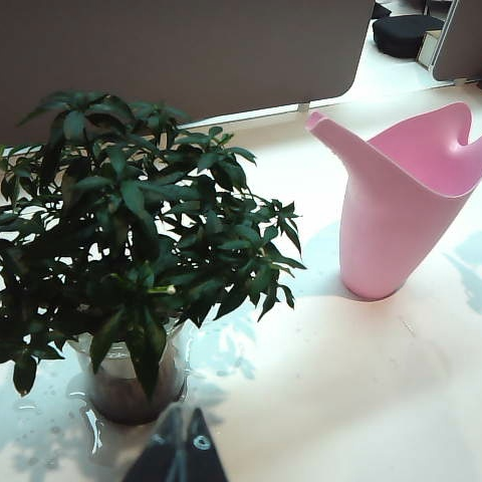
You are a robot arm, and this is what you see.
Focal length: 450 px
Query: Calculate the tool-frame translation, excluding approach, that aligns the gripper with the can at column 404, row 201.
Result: 0.173 m to the right, 0.101 m down
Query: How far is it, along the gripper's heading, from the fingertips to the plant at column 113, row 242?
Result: 0.134 m
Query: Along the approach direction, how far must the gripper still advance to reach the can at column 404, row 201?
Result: 0.344 m
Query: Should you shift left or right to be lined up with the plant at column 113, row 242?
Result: Left
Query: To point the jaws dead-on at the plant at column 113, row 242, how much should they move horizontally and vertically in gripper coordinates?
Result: 0.051 m to the left, 0.031 m down
